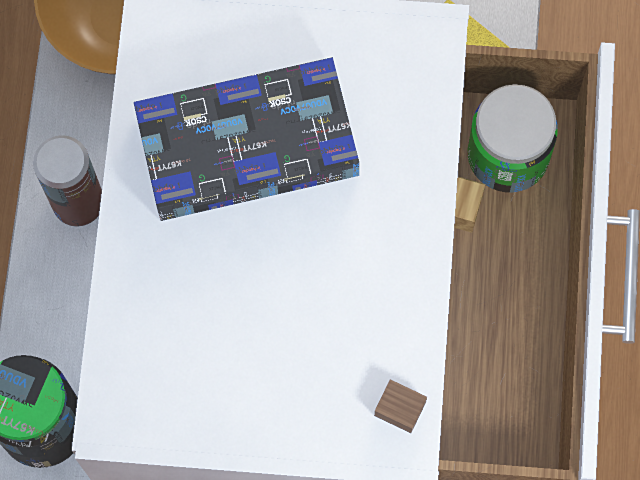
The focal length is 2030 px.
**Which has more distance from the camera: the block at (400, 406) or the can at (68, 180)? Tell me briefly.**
The can is more distant.

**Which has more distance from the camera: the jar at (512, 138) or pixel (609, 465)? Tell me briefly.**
Pixel (609, 465) is more distant.

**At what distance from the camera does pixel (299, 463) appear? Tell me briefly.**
I'd say 1.67 m.

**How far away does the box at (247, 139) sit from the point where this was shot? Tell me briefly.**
It's about 1.71 m away.

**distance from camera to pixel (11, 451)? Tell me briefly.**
Its depth is about 1.90 m.

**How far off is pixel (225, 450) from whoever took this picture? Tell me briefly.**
About 1.67 m.

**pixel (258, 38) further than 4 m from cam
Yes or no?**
No

